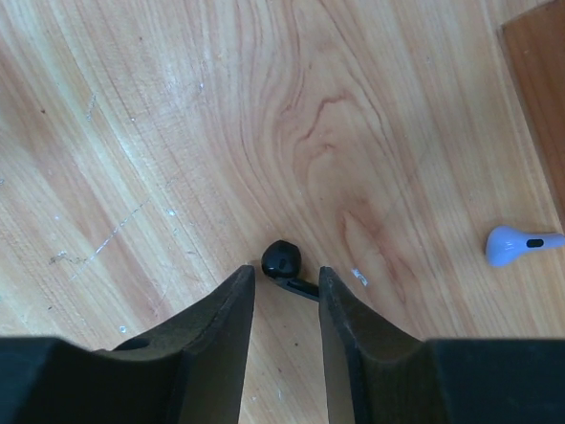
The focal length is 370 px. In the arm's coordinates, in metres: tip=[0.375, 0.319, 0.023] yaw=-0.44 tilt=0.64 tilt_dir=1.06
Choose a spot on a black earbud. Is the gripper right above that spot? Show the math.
Black earbud: pixel (280, 262)
Spot straight below the gripper: (286, 276)
Error right in the image ~ -0.002 m
Error up in the image ~ 0.007 m
Image right, in the arm's axes = (cos(yaw), sin(yaw)) = (cos(-0.44), sin(-0.44)) = (0.905, -0.426)
Image up, in the arm's axes = (-sin(yaw), cos(yaw)) = (0.426, 0.905)
Move = error right * image right + error up * image up = -0.002 * (0.905, -0.426) + 0.007 * (0.426, 0.905) = (0.001, 0.007) m
Target = tip + move = (0.375, 0.319) + (0.001, 0.007) = (0.376, 0.326) m
Length of the move = sqrt(0.001**2 + 0.007**2) = 0.007 m
Lined up (within 0.02 m)? 0.007 < 0.02, so yes
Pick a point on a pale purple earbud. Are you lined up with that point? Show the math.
Pale purple earbud: pixel (510, 243)
Spot straight below the gripper: (286, 276)
Error right in the image ~ 0.086 m
Error up in the image ~ 0.015 m
Image right, in the arm's axes = (cos(yaw), sin(yaw)) = (cos(-0.44), sin(-0.44)) = (0.905, -0.426)
Image up, in the arm's axes = (-sin(yaw), cos(yaw)) = (0.426, 0.905)
Move = error right * image right + error up * image up = 0.086 * (0.905, -0.426) + 0.015 * (0.426, 0.905) = (0.084, -0.023) m
Target = tip + move = (0.375, 0.319) + (0.084, -0.023) = (0.459, 0.296) m
Length of the move = sqrt(0.084**2 + (-0.023)**2) = 0.087 m
Lined up (within 0.02 m)? 0.087 >= 0.02, so no
